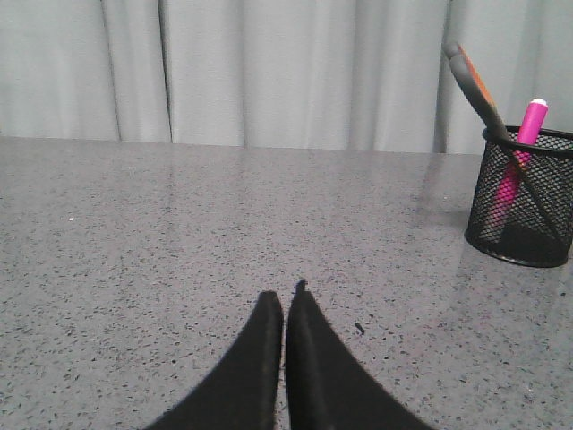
In three-dimensional space, how far apart are the surface at (x=13, y=387) and the surface at (x=115, y=294)? Use mm. Reply in plain English.
The surface at (x=115, y=294) lies at a distance from the surface at (x=13, y=387) of about 83mm.
How far does the camera sit from the surface at (x=483, y=57)? Use mm. Reply in plain English.
From the viewpoint of this photo, the surface at (x=483, y=57) is 644mm away.
Camera distance of the surface at (x=122, y=207)? Use mm. Reply in plain English.
The range from the camera to the surface at (x=122, y=207) is 421mm.
How far is the surface at (x=122, y=207) to the surface at (x=434, y=224)? Use mm. Reply in plain English.
The 3D distance between the surface at (x=122, y=207) and the surface at (x=434, y=224) comes to 299mm.
What depth does the camera see the surface at (x=115, y=294) at? Use mm. Reply in plain English.
Measured from the camera, the surface at (x=115, y=294) is 288mm away.
